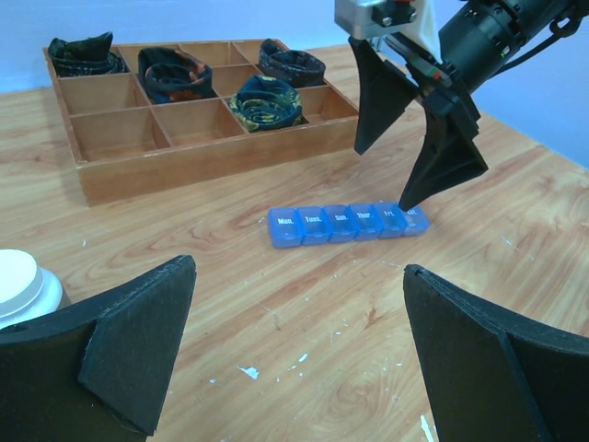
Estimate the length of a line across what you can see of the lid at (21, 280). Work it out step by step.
Real size ≈ 3.4 cm
Opposite edges: (21, 250), (21, 308)
Apparent size = 308 − 250 = 58 px
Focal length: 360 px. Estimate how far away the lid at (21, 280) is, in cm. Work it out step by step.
Distance from the camera = focal length × real size ÷ apparent size = 360 × 3.4 ÷ 58 = 21.1 cm
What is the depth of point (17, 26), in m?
0.448
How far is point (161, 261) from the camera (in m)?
0.321
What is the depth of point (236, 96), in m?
0.434
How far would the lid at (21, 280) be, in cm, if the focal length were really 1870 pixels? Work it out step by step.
Distance from the camera = focal length × real size ÷ apparent size = 1870 × 3.4 ÷ 58 = 109.6 cm
